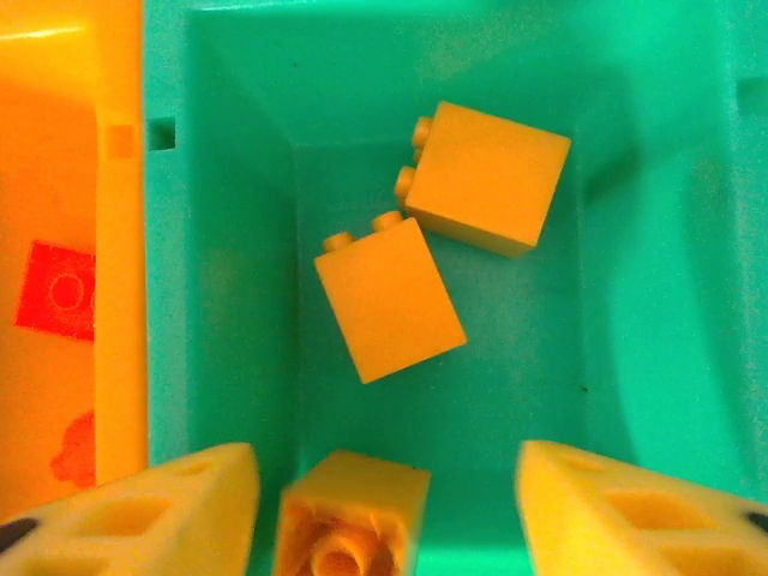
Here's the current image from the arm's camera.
Q1. If the screen darkens row by row starting at the top, which of the orange brick located at (388, 297) or the yellow lego located at (478, 189) goes dark first?
[A] the yellow lego
[B] the orange brick
A1. [A]

Q2. Viewed upside down, would the yellow lego located at (478, 189) look higher in the photo than the orange brick located at (388, 297)?
[A] no
[B] yes
A2. [A]

